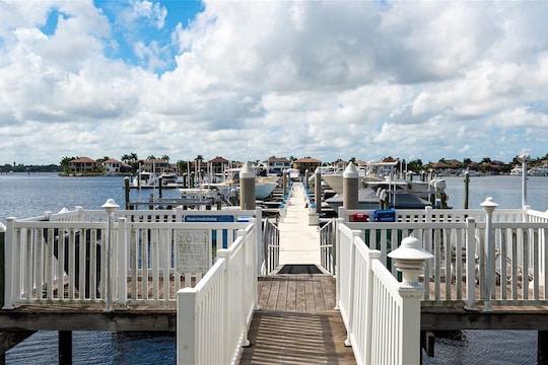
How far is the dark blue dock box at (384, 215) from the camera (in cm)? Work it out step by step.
Endpoints: (372, 215), (395, 215)
Actual size ~ 40.1 cm
Size in pixels = 395 - 372 = 23 px
Focal length ~ 520 px
Depth = focal length * actual size / size in pixels = 520 * 40.1 / 23 = 906.6 cm
